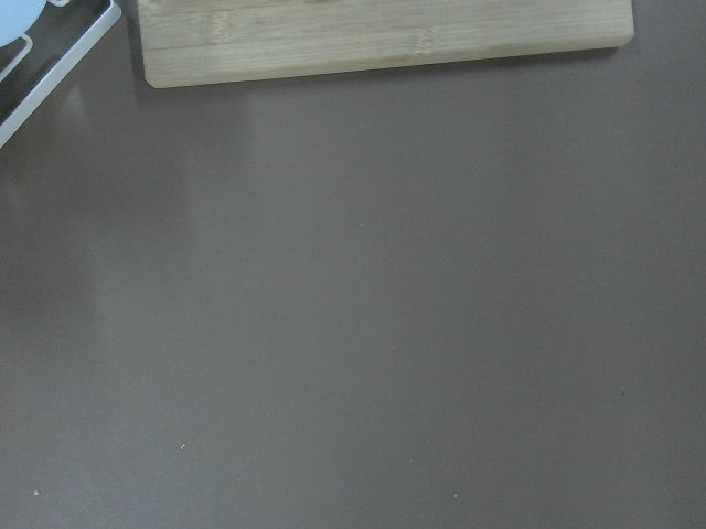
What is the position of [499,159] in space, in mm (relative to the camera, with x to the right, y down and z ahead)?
(102, -76, 359)

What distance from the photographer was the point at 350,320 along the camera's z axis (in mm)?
360

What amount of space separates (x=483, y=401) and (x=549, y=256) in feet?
0.372

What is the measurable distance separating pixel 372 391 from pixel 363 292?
2.78 inches

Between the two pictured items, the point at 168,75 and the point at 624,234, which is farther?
the point at 624,234

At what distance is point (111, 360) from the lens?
0.357 meters

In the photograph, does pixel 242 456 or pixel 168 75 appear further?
pixel 242 456

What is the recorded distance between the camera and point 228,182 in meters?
0.355

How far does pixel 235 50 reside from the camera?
339mm

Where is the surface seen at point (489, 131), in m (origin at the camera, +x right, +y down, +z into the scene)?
(0.095, -0.095, 0.358)

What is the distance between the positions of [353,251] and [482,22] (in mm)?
177

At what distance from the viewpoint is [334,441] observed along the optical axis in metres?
0.363

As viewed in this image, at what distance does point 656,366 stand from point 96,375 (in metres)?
0.397

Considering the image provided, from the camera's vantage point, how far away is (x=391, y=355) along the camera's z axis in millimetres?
362

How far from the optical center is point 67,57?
343 mm

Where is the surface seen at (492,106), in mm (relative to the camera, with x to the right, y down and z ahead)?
(97, -112, 357)

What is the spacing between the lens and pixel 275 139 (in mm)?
355

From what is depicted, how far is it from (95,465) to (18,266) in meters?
0.149

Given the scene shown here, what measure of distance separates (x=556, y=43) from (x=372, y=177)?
0.503ft

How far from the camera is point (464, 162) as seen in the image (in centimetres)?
35.8
